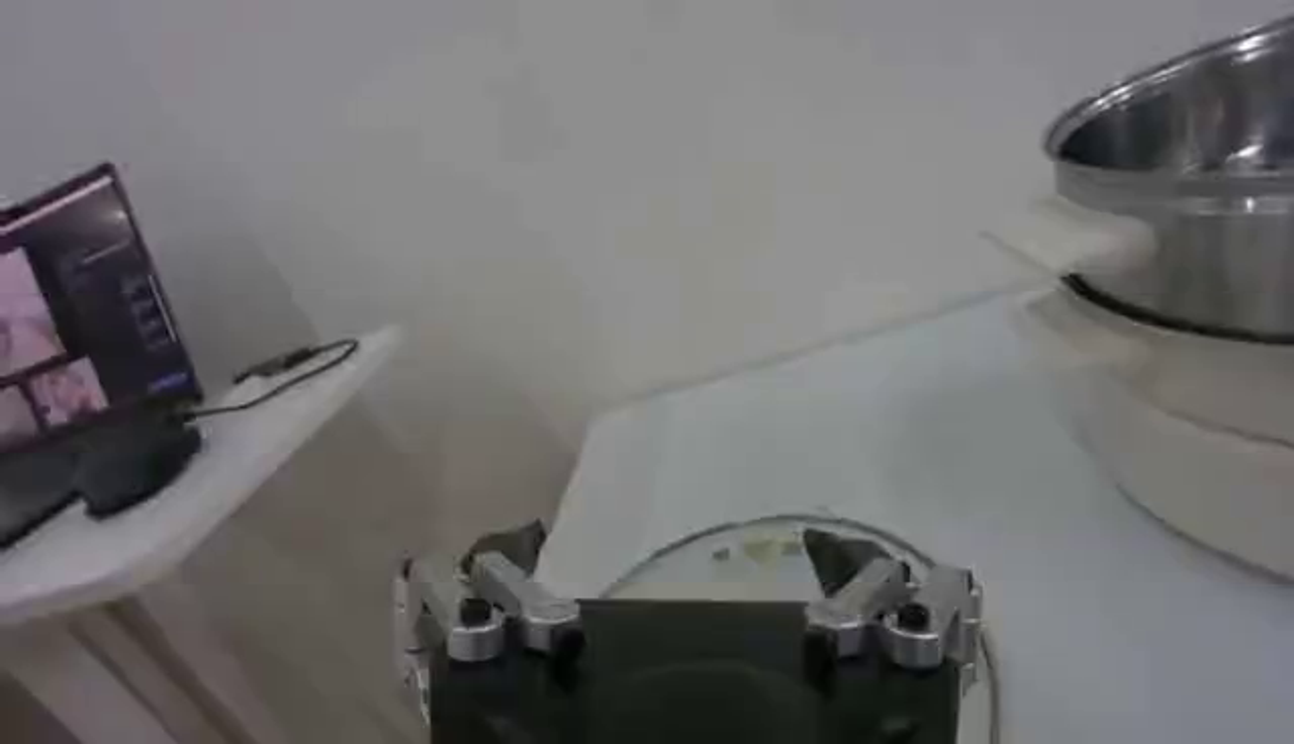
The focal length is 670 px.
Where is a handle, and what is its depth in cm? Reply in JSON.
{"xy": [1066, 235], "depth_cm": 32.2}
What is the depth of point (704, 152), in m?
0.694
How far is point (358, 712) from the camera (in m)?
1.156
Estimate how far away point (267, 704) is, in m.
1.175
